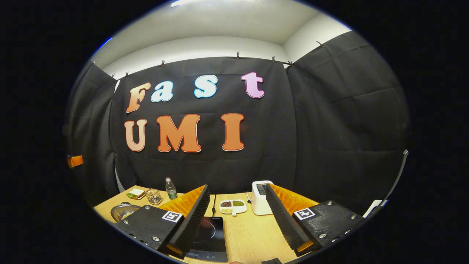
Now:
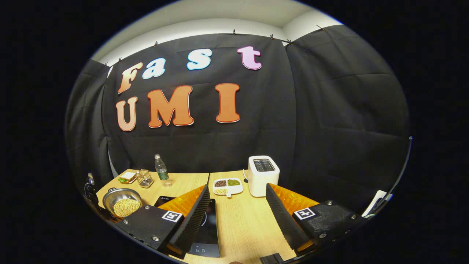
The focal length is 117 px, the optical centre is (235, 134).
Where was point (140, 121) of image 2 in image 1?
[149, 143]
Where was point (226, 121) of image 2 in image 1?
[231, 150]
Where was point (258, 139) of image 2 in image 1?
[261, 164]
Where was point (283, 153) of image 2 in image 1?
[284, 178]
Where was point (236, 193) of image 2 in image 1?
[241, 212]
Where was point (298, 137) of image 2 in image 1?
[298, 161]
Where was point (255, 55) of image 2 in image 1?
[258, 82]
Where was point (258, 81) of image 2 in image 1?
[261, 110]
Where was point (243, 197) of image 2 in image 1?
[247, 215]
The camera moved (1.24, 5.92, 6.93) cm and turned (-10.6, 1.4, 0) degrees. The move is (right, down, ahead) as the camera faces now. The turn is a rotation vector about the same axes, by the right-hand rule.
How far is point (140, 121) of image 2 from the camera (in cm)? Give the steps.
Match in image 1: (149, 143)
Lens distortion: too large to triangulate
Estimated depth ≈ 63.7 cm
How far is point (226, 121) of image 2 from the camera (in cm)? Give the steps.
Match in image 1: (231, 150)
Lens distortion: small
With the camera's turn undone = (231, 150) rotated by (10.6, -1.4, 0) degrees = (228, 128)
Parallax in y = 128 - 121 = 7 px, too small to triangulate
Estimated depth ≈ 74.7 cm
